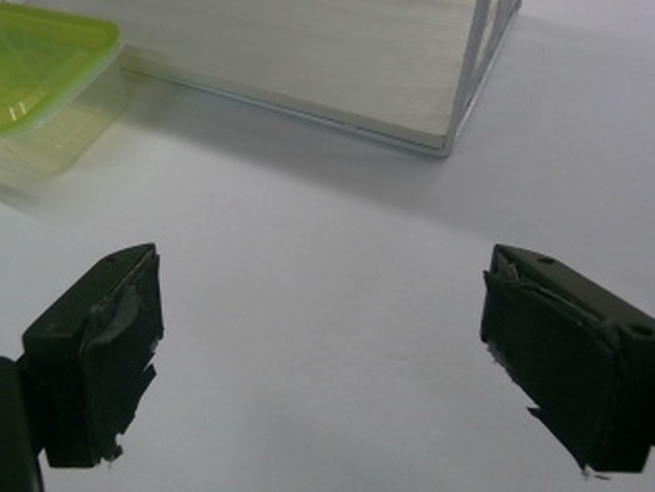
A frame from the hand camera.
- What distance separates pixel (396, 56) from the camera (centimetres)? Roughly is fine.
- approx. 29 cm
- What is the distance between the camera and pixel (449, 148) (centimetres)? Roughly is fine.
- approx. 25 cm
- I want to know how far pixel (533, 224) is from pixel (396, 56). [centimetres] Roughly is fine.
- approx. 14 cm
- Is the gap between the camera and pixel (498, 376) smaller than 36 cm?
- yes
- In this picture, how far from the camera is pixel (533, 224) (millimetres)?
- approx. 227 mm
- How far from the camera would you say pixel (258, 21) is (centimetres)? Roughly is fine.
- approx. 32 cm
